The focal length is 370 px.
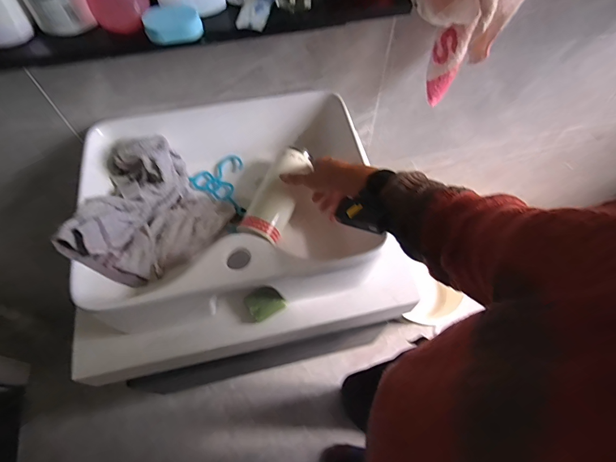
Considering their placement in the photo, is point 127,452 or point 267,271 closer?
point 267,271

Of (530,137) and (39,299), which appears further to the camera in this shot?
(39,299)

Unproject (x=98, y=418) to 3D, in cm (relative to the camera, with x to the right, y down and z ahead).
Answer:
(-68.1, 60.9, 119.7)

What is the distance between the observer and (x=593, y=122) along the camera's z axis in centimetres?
105.6

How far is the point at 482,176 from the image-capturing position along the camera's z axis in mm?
1169

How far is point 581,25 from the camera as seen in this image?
0.723 metres

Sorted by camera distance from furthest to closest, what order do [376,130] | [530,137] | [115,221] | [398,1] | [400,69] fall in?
1. [530,137]
2. [376,130]
3. [400,69]
4. [115,221]
5. [398,1]

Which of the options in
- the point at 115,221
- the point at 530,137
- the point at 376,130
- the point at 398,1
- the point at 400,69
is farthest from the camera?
the point at 530,137

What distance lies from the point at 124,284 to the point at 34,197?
74.8 cm

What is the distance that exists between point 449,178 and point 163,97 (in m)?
0.841

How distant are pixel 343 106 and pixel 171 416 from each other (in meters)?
1.144

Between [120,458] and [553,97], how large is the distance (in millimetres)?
1610

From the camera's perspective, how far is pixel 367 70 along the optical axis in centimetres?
73.0

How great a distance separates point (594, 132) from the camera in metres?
1.101

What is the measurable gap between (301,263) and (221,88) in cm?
37.9

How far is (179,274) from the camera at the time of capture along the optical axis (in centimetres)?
64.2

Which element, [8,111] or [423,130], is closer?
[8,111]

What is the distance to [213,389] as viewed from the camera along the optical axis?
1296 millimetres

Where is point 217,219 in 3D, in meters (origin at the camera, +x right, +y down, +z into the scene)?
(-0.167, -0.021, 0.679)

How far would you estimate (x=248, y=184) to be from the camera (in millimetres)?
759

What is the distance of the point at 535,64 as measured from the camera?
0.813m

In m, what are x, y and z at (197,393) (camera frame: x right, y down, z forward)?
(-0.387, 0.569, 1.289)

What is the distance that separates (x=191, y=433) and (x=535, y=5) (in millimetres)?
1458
